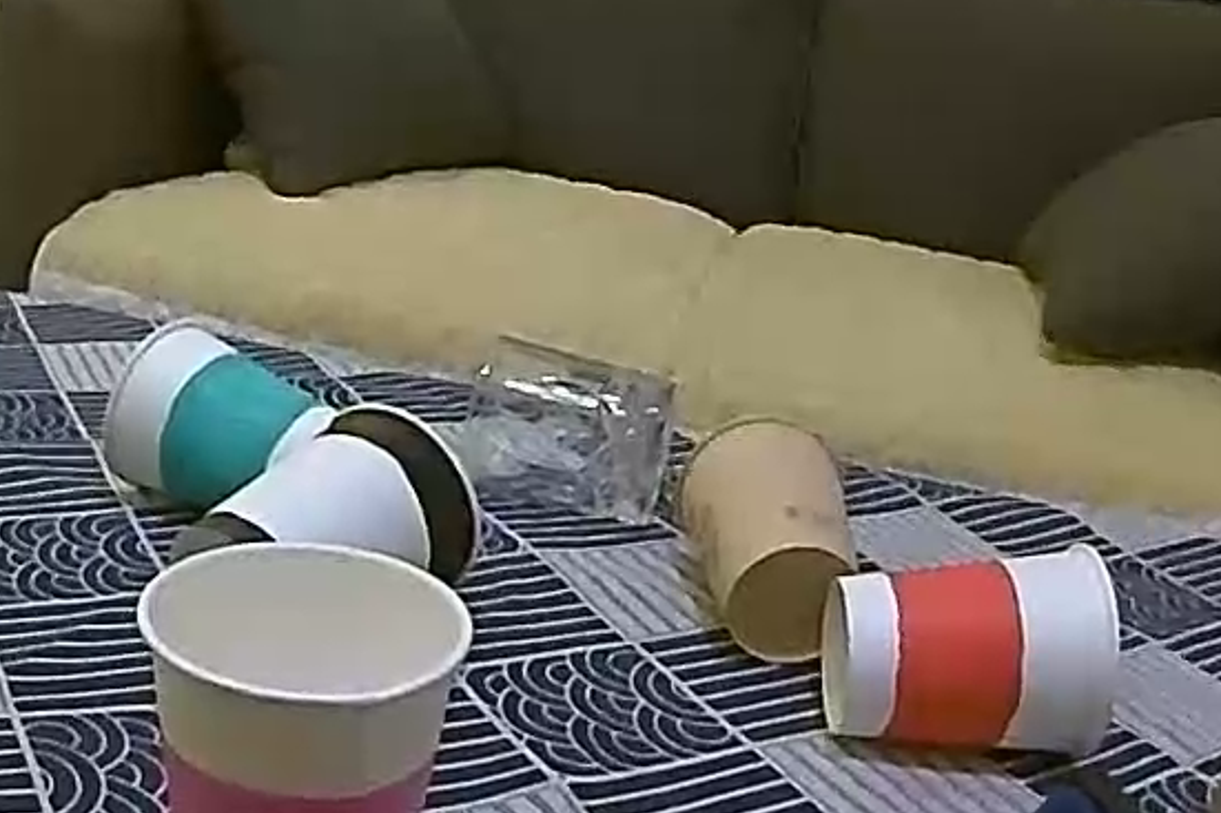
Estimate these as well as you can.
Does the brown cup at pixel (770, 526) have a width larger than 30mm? yes
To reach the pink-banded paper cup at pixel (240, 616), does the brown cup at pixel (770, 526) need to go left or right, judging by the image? left
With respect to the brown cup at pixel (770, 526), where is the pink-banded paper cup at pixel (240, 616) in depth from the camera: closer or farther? closer
